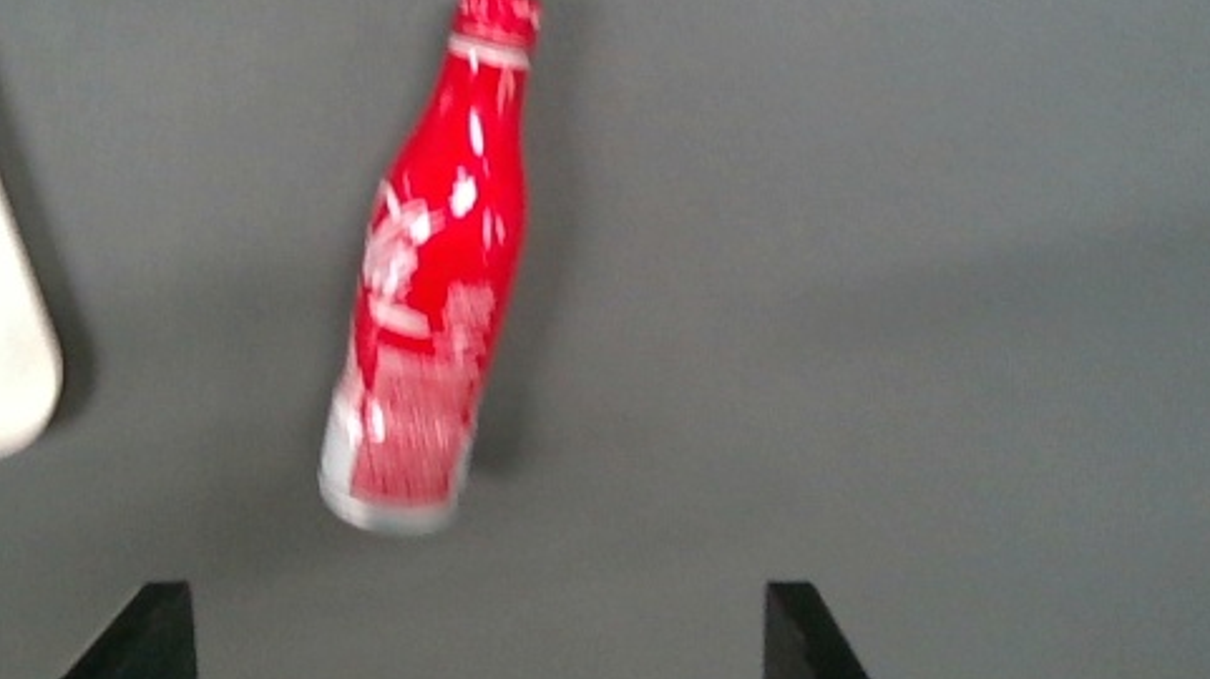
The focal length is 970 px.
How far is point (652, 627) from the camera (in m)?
0.40
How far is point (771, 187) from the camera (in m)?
0.36
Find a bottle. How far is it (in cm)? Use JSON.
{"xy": [431, 267], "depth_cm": 31.3}
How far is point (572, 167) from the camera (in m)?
0.36
